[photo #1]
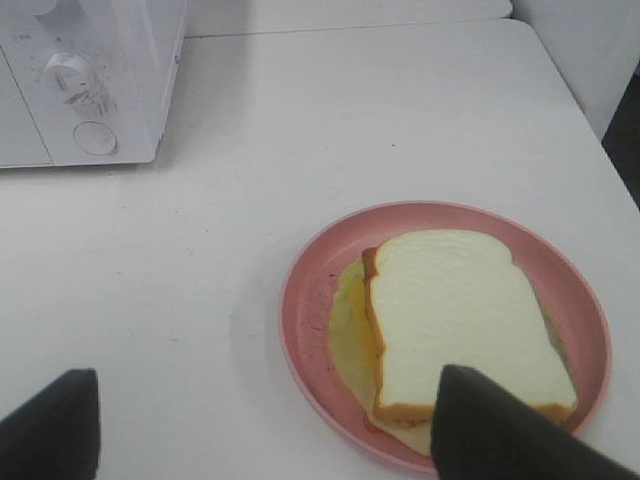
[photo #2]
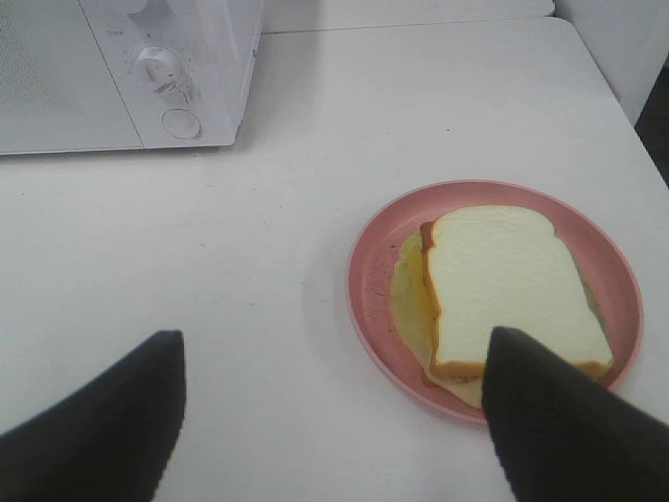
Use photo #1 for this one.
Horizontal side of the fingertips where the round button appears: left
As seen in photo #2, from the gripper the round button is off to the left.
